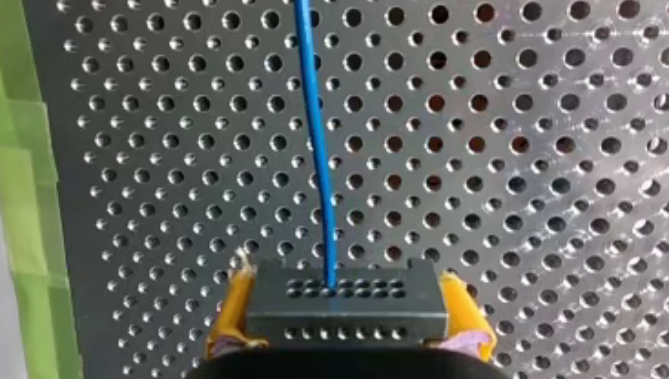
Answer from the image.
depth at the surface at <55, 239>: 33.2 centimeters
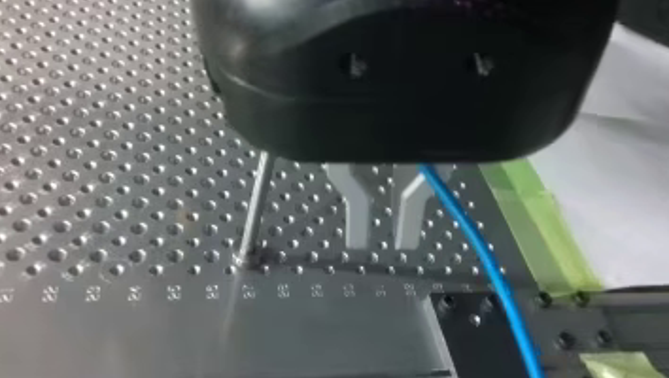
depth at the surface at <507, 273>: 38.2 centimeters
